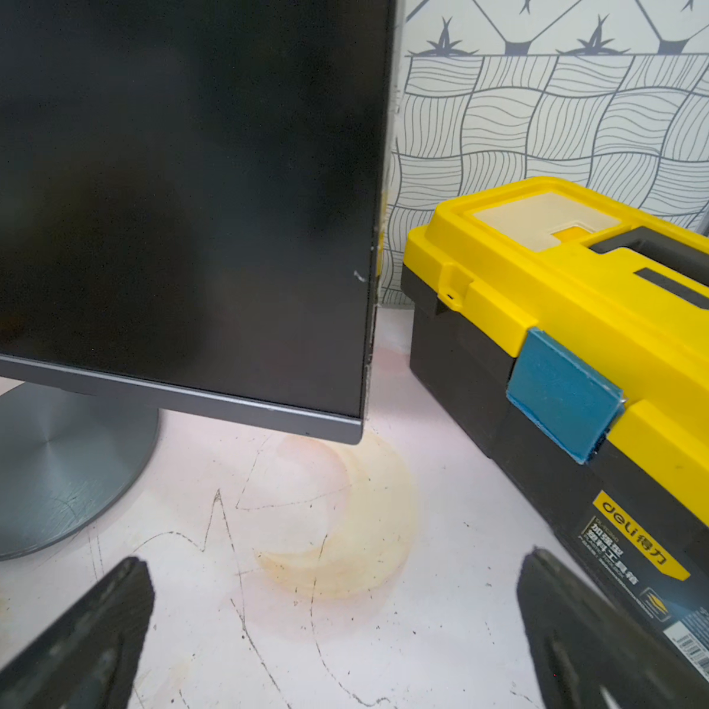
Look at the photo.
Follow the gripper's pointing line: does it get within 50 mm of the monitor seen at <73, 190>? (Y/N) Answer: N.
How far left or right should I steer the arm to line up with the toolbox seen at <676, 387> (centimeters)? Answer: 16.9 cm to the right.
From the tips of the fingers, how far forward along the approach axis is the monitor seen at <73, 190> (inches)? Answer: 3.2 in.
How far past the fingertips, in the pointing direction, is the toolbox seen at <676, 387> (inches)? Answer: 4.1 in.
